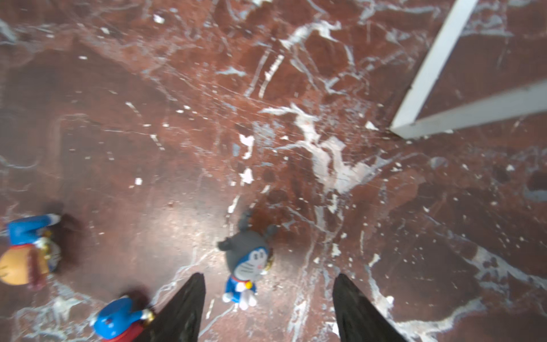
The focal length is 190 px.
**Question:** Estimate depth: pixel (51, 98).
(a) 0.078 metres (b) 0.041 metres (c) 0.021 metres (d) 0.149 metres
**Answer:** (d) 0.149 metres

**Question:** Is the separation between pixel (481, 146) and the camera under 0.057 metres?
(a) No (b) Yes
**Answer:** (a) No

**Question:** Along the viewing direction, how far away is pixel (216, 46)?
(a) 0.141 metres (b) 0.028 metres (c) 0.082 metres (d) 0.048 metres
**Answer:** (a) 0.141 metres

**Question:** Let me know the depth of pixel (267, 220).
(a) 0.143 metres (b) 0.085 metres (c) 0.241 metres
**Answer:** (a) 0.143 metres

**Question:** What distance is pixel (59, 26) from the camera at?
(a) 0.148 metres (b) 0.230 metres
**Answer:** (a) 0.148 metres

